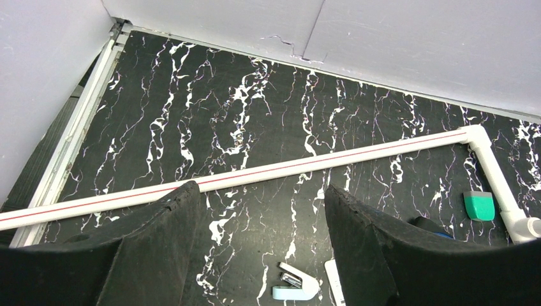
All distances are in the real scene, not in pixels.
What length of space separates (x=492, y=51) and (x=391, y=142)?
22.7cm

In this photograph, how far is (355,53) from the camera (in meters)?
0.529

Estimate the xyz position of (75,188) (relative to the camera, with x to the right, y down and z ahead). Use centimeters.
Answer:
(-30.6, 5.2, 43.9)

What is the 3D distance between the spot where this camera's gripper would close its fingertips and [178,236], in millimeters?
51

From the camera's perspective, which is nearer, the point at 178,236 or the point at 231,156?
the point at 178,236

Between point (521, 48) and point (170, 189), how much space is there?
63.1 cm

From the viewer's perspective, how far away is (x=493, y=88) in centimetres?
55.4

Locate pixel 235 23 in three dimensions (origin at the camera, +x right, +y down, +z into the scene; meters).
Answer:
(-0.057, -0.249, 0.516)

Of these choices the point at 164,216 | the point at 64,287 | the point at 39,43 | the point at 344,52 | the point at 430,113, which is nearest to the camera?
the point at 64,287

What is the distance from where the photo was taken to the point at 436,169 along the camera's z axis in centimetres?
52.8

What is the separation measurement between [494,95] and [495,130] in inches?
2.89

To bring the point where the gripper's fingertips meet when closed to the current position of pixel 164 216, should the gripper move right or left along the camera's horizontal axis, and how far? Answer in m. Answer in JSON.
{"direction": "left", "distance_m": 0.034}

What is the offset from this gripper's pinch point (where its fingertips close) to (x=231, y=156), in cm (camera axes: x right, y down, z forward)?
(-5.8, -1.6, 33.8)

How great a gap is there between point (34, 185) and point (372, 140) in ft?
1.957

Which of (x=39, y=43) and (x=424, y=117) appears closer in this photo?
(x=39, y=43)

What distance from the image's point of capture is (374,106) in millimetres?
559

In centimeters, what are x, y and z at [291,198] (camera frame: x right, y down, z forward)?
(4.5, 7.4, 47.7)

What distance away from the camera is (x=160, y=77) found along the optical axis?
0.521m

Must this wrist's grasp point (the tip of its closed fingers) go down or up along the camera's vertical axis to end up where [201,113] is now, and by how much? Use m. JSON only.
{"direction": "up", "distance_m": 0.096}

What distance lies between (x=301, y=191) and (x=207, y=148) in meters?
0.181

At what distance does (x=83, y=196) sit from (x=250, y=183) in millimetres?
268

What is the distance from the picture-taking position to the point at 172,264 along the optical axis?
0.352ft

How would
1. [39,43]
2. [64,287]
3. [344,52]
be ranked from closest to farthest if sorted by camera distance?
1. [64,287]
2. [39,43]
3. [344,52]

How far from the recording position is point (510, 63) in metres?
0.491

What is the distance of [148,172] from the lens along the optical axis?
46.2 cm

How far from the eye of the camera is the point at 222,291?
16.44 inches

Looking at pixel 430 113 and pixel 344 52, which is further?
pixel 430 113
